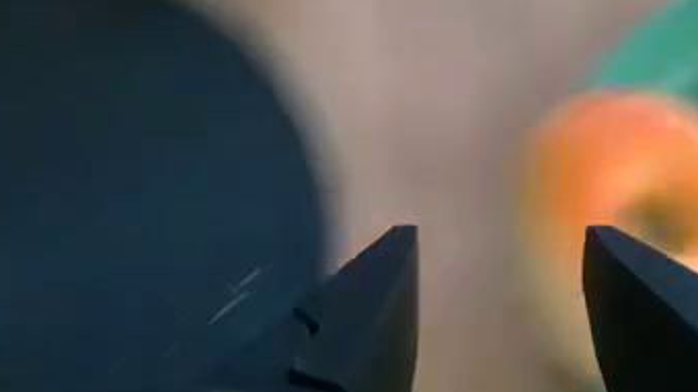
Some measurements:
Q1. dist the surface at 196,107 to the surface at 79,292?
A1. approximately 8 centimetres

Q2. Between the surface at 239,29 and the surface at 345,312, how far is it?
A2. approximately 24 centimetres

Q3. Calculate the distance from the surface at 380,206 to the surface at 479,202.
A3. approximately 3 centimetres

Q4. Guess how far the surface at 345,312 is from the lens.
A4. approximately 8 centimetres

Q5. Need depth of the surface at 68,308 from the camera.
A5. approximately 25 centimetres

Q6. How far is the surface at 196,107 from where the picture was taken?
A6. approximately 28 centimetres

